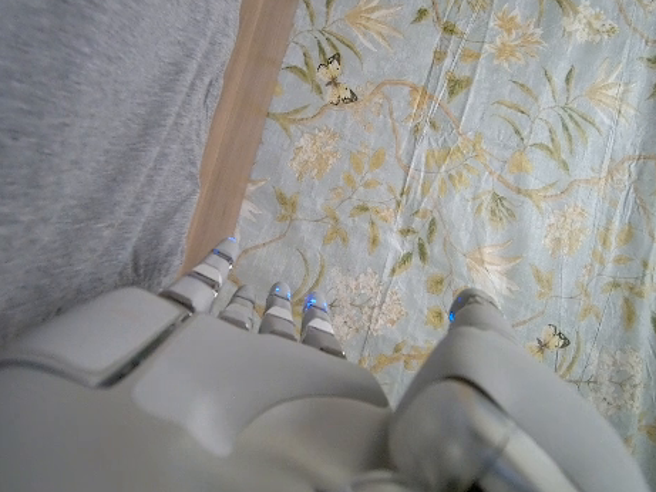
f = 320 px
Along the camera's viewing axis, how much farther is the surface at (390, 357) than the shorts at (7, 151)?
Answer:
~39.5 centimetres
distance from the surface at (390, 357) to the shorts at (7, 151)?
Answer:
~47.9 centimetres
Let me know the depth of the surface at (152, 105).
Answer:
~16.3 centimetres
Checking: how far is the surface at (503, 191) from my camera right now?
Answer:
~54.5 centimetres
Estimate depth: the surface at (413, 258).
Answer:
~51.4 centimetres
